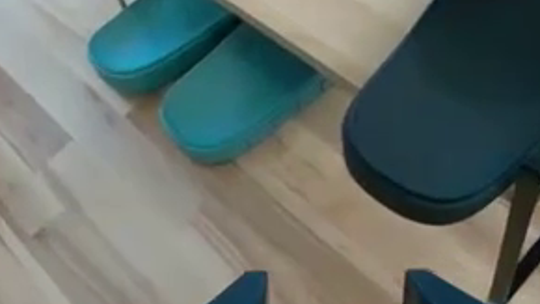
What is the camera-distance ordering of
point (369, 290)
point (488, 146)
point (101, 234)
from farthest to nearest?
point (101, 234) > point (369, 290) > point (488, 146)

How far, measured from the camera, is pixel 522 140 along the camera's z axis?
256mm

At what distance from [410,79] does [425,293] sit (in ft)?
0.664

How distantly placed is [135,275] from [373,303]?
0.179m

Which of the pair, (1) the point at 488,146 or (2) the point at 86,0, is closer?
(1) the point at 488,146

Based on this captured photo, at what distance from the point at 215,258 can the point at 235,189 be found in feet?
0.189

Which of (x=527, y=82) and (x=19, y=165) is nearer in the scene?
(x=527, y=82)

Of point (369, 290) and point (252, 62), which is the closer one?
point (369, 290)

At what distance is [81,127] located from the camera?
1.741ft

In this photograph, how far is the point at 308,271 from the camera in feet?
1.396

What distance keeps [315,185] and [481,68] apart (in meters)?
0.202

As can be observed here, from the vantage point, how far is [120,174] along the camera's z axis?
0.498 m

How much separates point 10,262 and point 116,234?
0.296ft

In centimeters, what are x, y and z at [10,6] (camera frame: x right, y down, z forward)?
(-26.5, -14.7, 62.7)

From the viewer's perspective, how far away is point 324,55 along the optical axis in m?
0.332

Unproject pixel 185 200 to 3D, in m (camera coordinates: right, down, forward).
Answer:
(-0.066, 0.039, 0.474)

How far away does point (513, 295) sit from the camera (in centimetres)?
38.6

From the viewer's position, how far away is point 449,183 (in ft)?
0.831

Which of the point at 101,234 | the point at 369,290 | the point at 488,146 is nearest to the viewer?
the point at 488,146

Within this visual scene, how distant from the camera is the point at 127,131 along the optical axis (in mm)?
518

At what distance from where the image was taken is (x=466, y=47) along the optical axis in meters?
0.283

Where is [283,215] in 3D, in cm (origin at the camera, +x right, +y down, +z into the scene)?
(1.1, 4.8, 45.1)

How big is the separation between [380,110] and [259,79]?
0.733 ft
